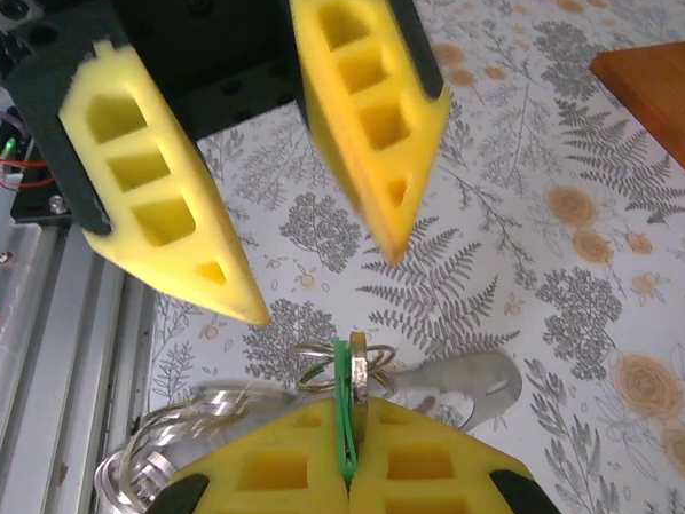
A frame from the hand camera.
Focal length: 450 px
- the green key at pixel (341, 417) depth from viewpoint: 7.2 cm.
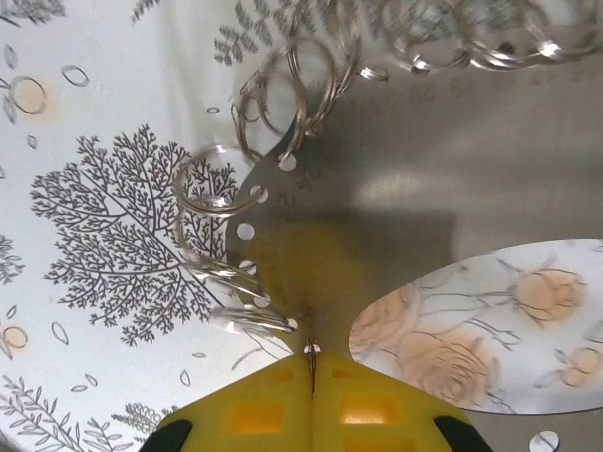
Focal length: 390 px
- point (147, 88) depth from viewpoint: 9.8 cm.
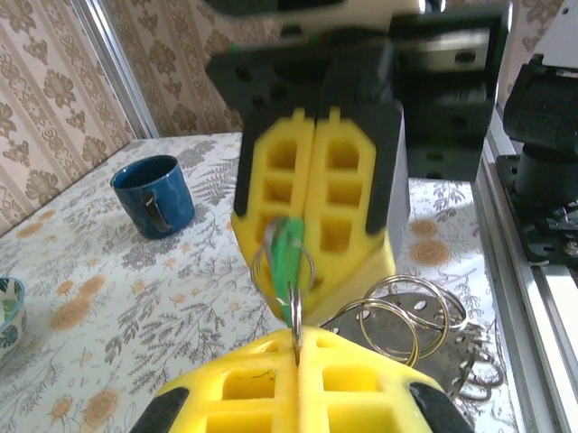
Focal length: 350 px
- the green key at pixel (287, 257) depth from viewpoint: 10.2 cm.
